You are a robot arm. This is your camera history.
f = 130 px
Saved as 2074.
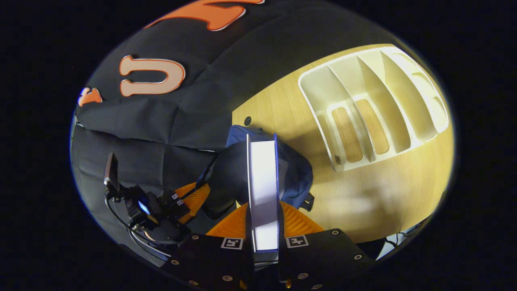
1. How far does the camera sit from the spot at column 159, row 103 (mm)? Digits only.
415
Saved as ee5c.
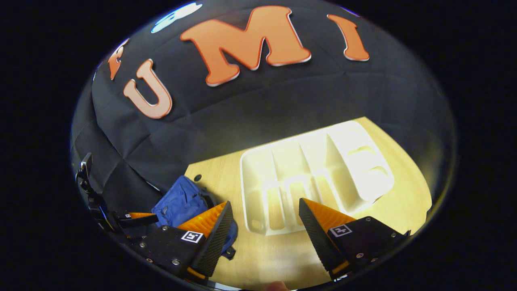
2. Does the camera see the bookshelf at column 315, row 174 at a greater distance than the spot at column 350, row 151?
Yes.
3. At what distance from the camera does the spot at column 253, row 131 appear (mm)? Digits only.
548
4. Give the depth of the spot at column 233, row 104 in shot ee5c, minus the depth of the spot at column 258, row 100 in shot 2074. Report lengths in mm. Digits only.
-166
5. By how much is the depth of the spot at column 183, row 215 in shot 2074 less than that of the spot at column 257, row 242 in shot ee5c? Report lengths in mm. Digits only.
100
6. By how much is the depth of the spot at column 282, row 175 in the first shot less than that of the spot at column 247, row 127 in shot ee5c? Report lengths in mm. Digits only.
136
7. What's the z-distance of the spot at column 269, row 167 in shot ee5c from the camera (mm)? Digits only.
374
